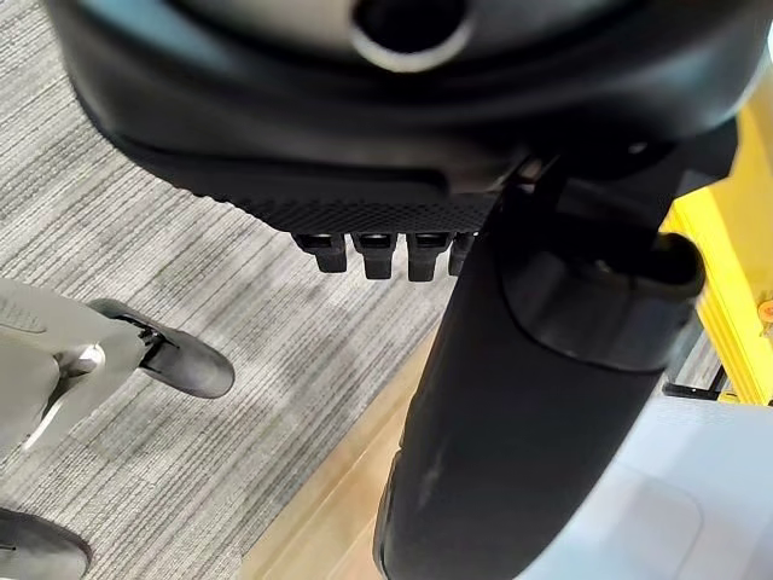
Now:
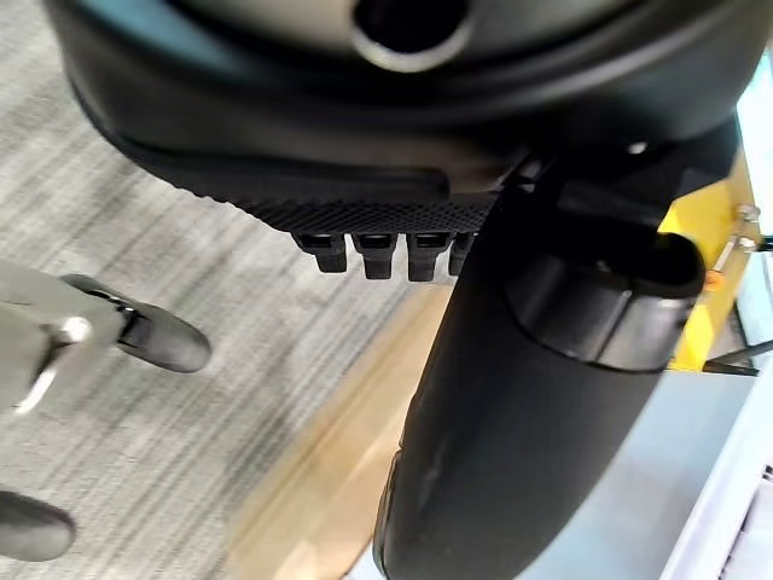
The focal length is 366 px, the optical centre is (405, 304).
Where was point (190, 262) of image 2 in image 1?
[218, 287]
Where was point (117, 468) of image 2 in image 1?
[137, 494]
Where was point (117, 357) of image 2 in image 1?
[143, 380]
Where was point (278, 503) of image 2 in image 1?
[295, 542]
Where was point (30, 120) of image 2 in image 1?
[72, 151]
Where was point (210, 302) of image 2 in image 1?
[236, 327]
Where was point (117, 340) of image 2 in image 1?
[140, 365]
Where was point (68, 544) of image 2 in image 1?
[84, 572]
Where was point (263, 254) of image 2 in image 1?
[292, 278]
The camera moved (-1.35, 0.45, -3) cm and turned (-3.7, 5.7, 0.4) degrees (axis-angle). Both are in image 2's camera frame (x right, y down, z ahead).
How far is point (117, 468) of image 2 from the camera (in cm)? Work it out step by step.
Match in image 1: (137, 494)
Lens distortion: small
Without the rotation = (137, 494) rotated by (3.7, -5.7, -0.4) degrees = (88, 481)
Parallax in x = 88 − 117 = -29 px
Pixels from centre = 88 − 405 = -317 px
Depth = (focal length × move right − pixels from centre × move ahead) / parallax = (366 × (-1.35) − (-317) × (-3)) / (-29) = (-494.1 − 951) / (-29) = -1445.1 / (-29) = 49.8 cm
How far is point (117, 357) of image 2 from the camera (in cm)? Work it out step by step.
Match in image 1: (143, 380)
Lens distortion: small
Without the rotation = (143, 380) rotated by (3.7, -5.7, -0.4) degrees = (88, 363)
Parallax in x = 88 − 117 = -29 px
Pixels from centre = 88 − 405 = -317 px
Depth = (focal length × move right − pixels from centre × move ahead) / parallax = (366 × (-1.35) − (-317) × (-3)) / (-29) = (-494.1 − 951) / (-29) = -1445.1 / (-29) = 49.8 cm
